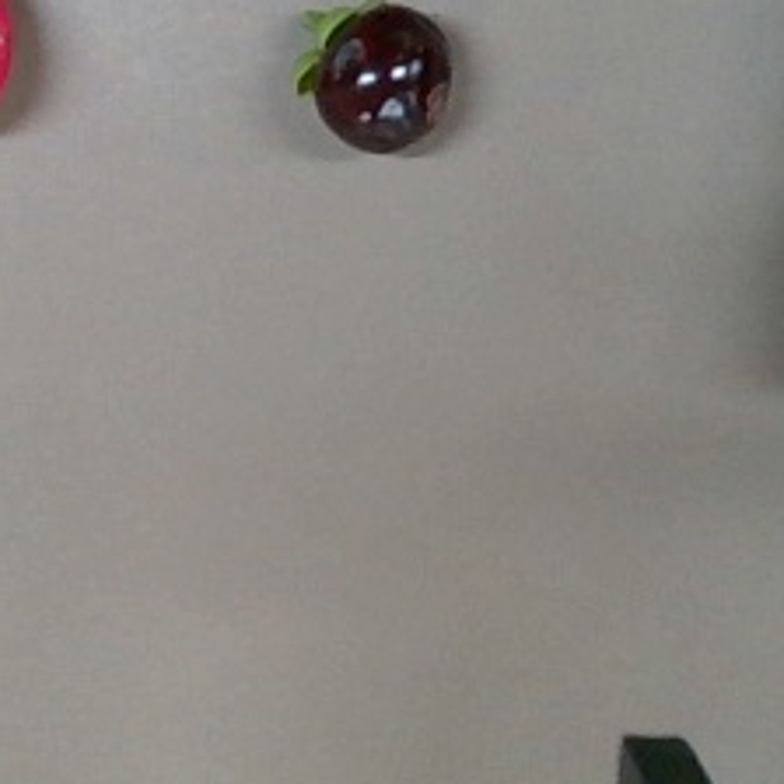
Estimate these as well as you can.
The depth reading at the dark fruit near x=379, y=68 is 0.548 m.
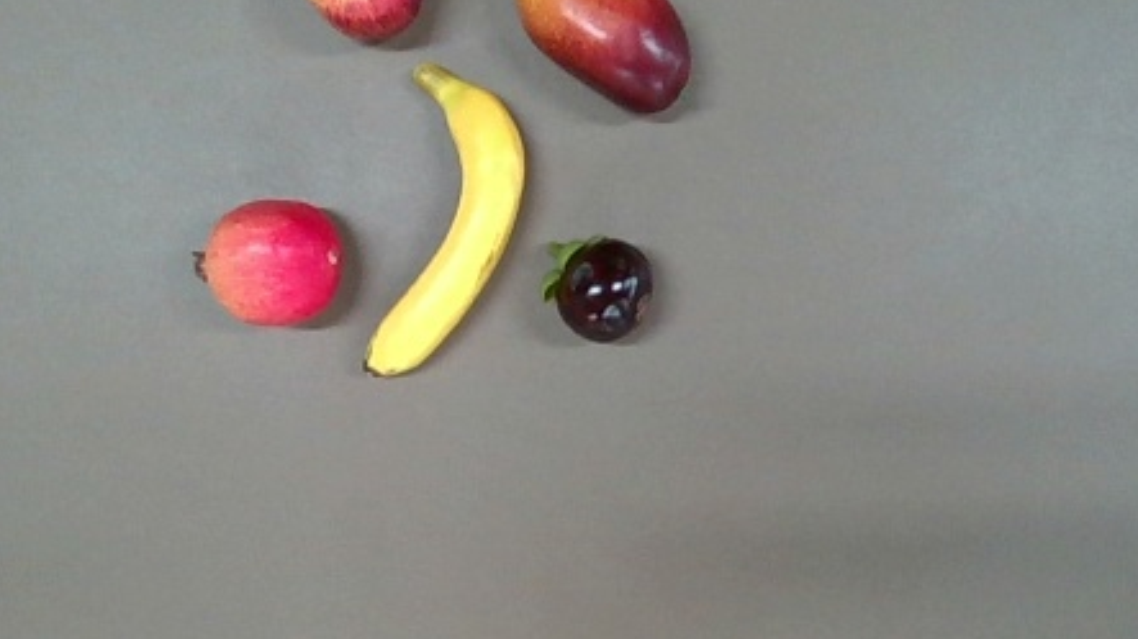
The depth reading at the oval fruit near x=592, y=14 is 0.553 m.
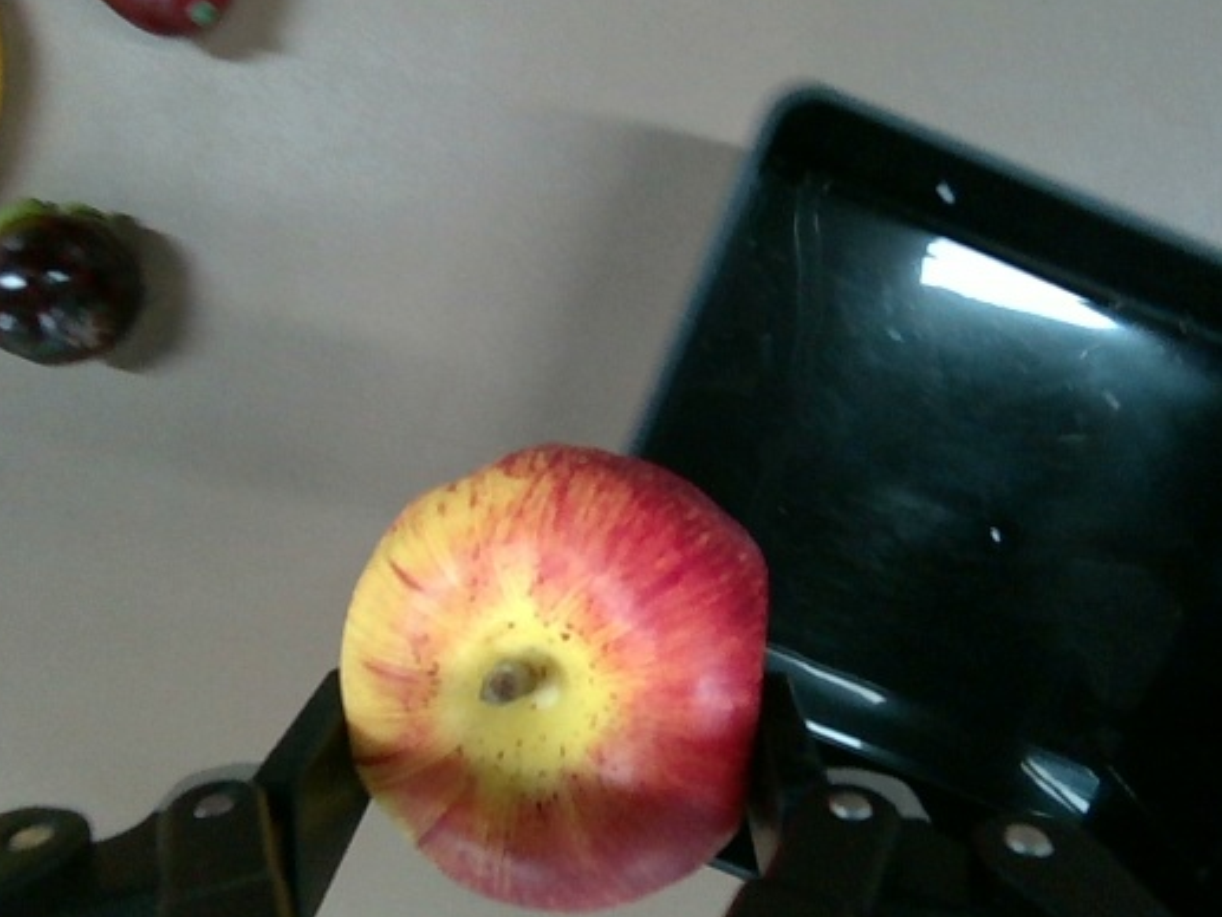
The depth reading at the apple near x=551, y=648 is 0.126 m.
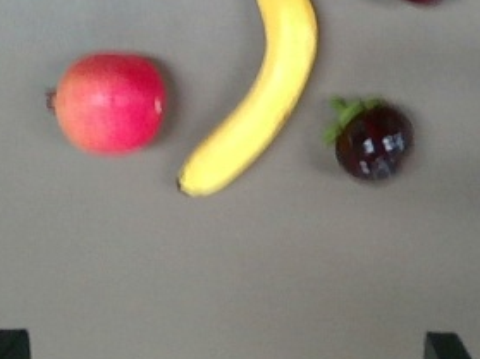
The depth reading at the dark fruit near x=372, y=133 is 0.480 m.
